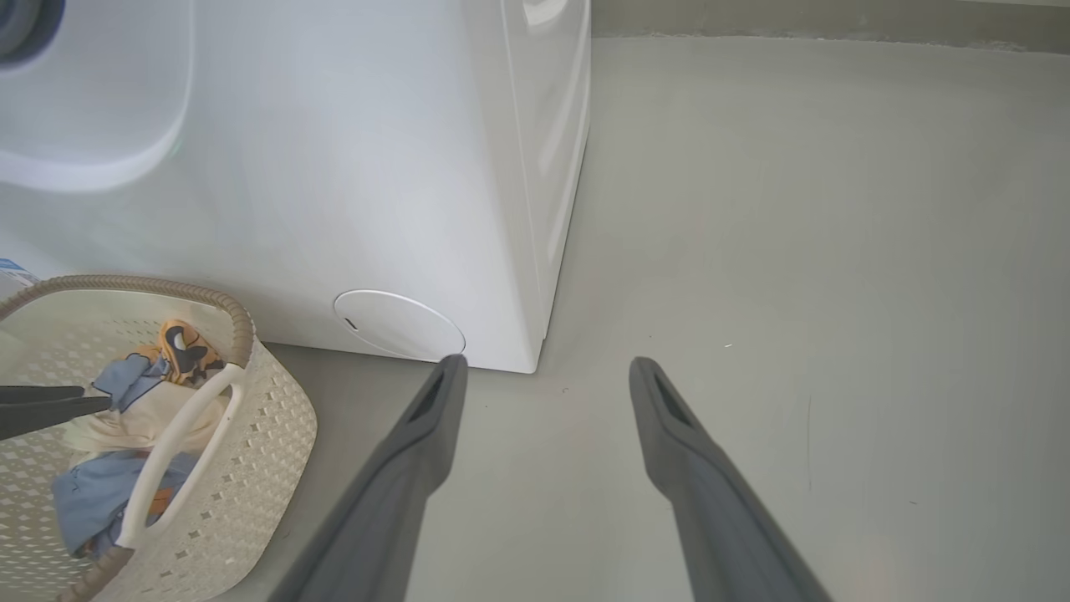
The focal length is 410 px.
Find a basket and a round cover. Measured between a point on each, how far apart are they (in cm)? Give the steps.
Basket: pixel (267, 434), depth ~ 30.8 cm
Round cover: pixel (400, 324), depth ~ 33.4 cm
Gap across the image ~ 12.4 cm
Depth gap = 33.4 - 30.8 = 2.6 cm
Distance = sqrt(gap across the image**2 + depth gap**2) = sqrt(12.4**2 + 2.6**2) = 12.7 cm
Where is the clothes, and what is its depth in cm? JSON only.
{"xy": [126, 418], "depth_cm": 31.3}
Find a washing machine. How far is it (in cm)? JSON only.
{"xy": [333, 167], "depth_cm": 20.8}
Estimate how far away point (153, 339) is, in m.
0.362
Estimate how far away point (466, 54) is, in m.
0.156
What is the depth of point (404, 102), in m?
0.173
